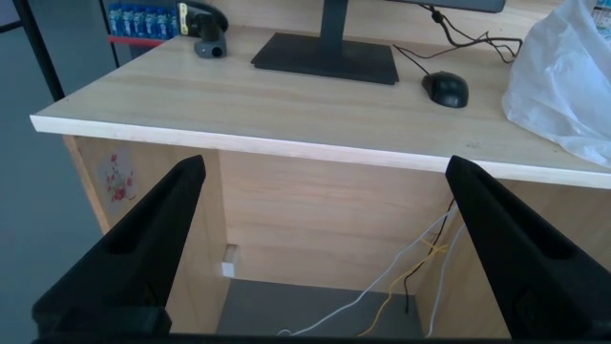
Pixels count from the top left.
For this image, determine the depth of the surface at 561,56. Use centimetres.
35.7 centimetres

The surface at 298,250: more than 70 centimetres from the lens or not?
Yes

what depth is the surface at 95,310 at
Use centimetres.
6.3 centimetres

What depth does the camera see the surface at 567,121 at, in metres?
0.350 metres

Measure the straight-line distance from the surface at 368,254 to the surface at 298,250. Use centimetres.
25.3 centimetres

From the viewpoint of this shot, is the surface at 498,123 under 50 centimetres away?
Yes

